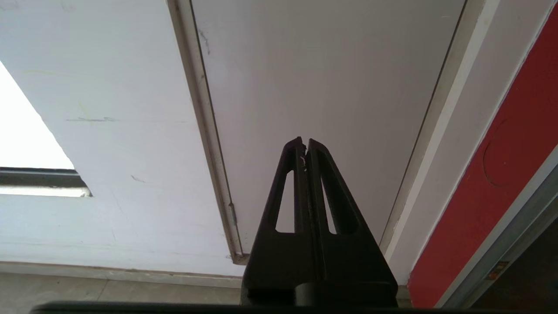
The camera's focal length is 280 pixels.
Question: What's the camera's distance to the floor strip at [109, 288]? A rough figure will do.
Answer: 119 centimetres

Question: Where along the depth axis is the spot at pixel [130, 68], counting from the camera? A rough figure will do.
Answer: 60 centimetres

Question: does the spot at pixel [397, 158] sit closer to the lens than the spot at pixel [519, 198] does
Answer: no

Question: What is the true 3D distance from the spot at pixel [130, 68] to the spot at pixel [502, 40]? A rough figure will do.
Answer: 73 centimetres

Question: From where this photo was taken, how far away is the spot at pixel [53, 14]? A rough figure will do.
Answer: 54 centimetres

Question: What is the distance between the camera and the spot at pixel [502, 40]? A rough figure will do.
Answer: 51 centimetres

